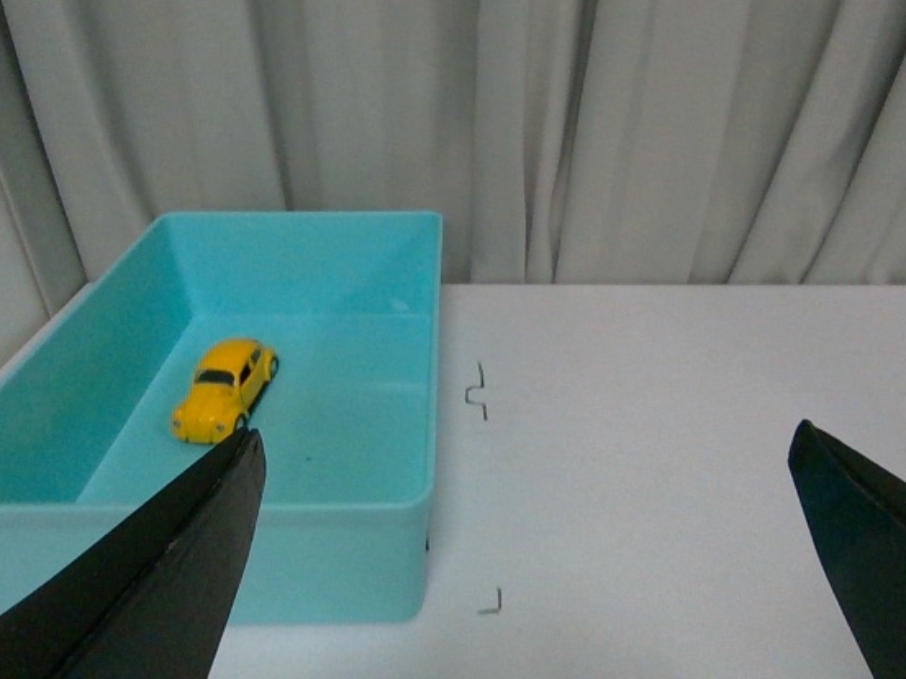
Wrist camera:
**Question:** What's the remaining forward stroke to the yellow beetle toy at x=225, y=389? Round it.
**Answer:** 28 centimeters

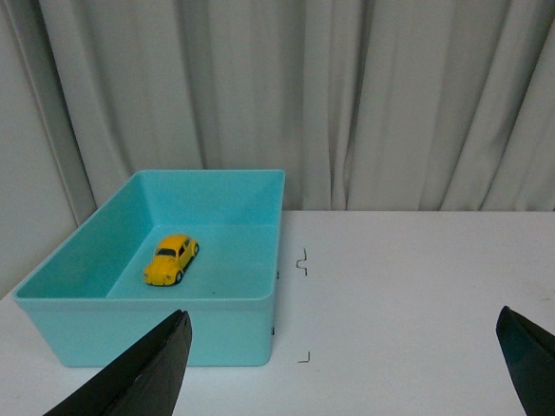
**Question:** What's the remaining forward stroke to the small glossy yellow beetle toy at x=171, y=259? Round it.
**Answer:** 33 centimeters

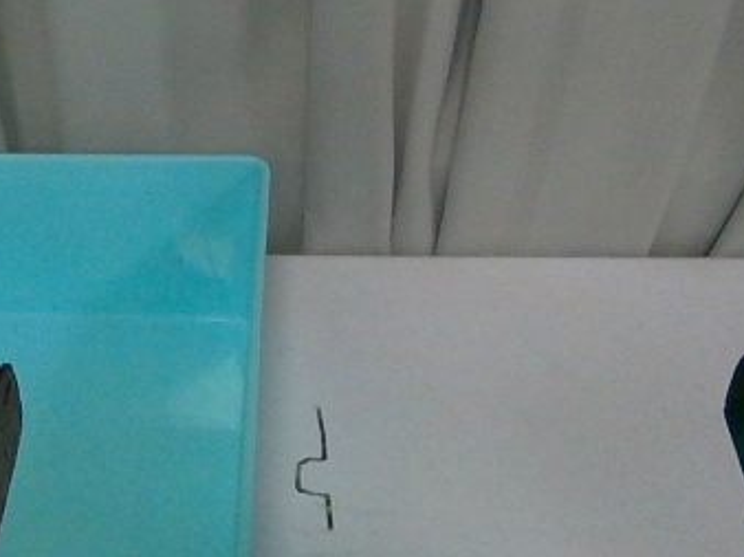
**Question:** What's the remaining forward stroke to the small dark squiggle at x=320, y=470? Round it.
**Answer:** 22 centimeters

